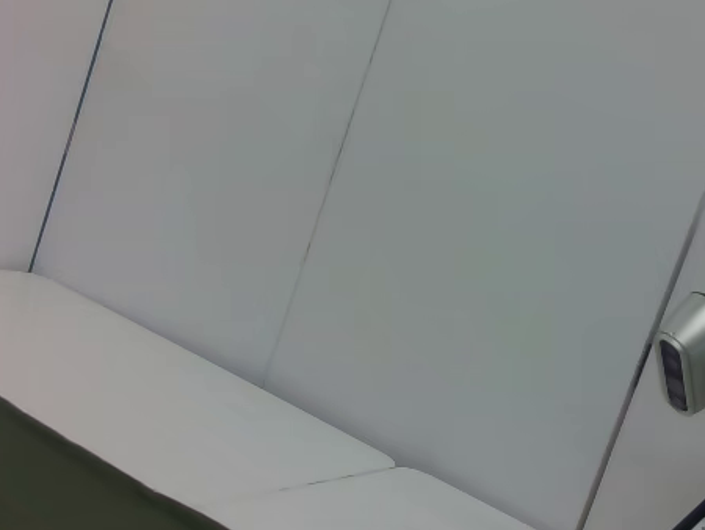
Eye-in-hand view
Prompt: At what distance from the camera does the spot at (213, 311) appear? Report lengths in mm. Return JSON.
Response: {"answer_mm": 1099}

Prompt: At what distance from the camera does the spot at (30, 240) appear? Report lengths in mm. Return JSON.
Response: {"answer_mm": 1197}

Prompt: At what distance from the camera does the spot at (372, 521) appear? Report lengths in mm. Return JSON.
Response: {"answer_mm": 763}

Prompt: At what distance from the camera does the spot at (636, 195) appear? Report lengths in mm. Return JSON.
Response: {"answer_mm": 879}

Prompt: At what distance from the camera does the spot at (185, 331) appear? Report lengths in mm. Return JSON.
Response: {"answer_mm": 1115}

Prompt: At what distance from the camera does the spot at (484, 370) appear? Report lengths in mm. Return JSON.
Response: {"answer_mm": 936}

Prompt: How distant is the spot at (636, 195) from the spot at (484, 370)? Report lengths in mm. Return JSON.
Response: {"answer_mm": 220}

